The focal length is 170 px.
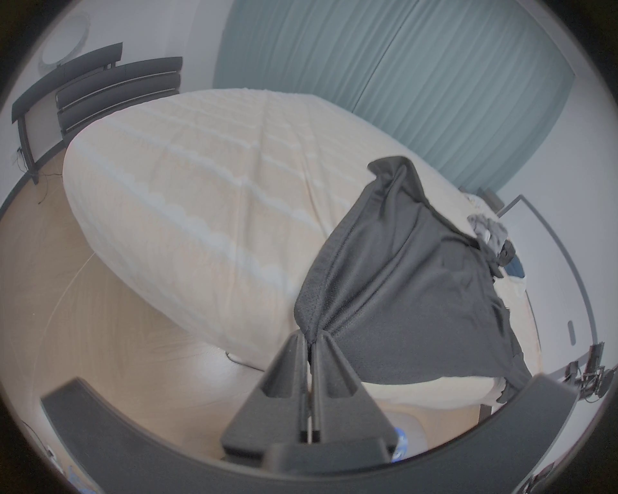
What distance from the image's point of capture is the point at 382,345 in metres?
0.128

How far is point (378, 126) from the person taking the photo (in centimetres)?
124.1

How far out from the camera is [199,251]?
11.8 centimetres

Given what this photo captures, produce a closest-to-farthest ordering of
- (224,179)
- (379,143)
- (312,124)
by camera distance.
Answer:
(224,179) < (312,124) < (379,143)

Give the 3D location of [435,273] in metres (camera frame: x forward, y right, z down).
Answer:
(0.190, 0.172, 0.037)

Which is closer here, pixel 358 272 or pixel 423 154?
pixel 358 272

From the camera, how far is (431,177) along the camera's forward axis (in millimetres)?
679

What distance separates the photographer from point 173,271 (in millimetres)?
108

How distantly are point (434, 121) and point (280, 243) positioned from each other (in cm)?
177.2

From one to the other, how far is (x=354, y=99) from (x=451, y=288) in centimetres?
165.5

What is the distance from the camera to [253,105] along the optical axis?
34.6cm

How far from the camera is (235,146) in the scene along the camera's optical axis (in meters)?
0.205

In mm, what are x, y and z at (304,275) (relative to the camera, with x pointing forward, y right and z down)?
(136, -4, 24)

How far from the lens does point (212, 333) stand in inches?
4.99

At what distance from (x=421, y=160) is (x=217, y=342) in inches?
57.09

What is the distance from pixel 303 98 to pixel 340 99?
0.791 metres

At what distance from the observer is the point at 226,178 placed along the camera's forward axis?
0.164 m

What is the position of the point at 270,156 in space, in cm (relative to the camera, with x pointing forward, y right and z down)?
(21.8, -5.4, -12.9)

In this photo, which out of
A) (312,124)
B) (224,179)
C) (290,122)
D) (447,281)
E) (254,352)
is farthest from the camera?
(312,124)

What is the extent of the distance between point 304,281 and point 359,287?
54 mm

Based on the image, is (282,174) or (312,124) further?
(312,124)

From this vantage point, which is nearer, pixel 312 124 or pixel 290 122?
pixel 290 122

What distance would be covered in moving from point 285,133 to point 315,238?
9.61 inches
